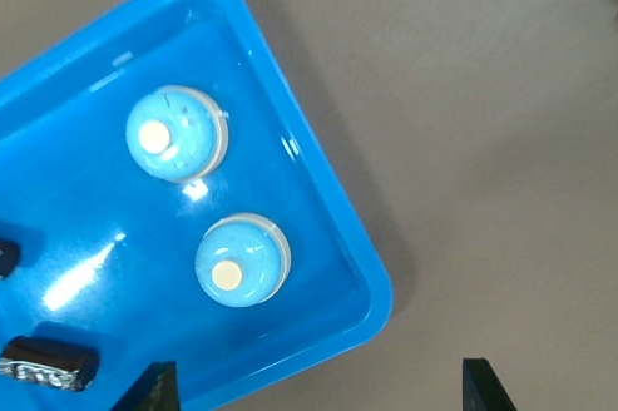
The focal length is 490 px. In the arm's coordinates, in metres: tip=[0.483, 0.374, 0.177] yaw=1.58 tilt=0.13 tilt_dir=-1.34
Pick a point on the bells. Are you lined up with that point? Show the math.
Bells: pixel (241, 261)
Spot straight below the gripper: (362, 251)
Gap right in the image ~ -0.078 m
Gap up in the image ~ -0.006 m
Image right, in the arm's axes = (cos(yaw), sin(yaw)) = (cos(1.58), sin(1.58)) = (-0.009, 1.000)
Image up, in the arm's axes = (-sin(yaw), cos(yaw)) = (-1.000, -0.009)
Move = gap right * image right + gap up * image up = -0.078 * (-0.009, 1.000) + (-0.006) * (-1.000, -0.009) = (0.007, -0.078) m
Target = tip + move = (0.483, 0.374) + (0.007, -0.078) = (0.490, 0.296) m
Distance to move = sqrt(0.007**2 + (-0.078)**2) = 0.078 m
Lined up (within 0.02 m)? 0.078 >= 0.02, so no
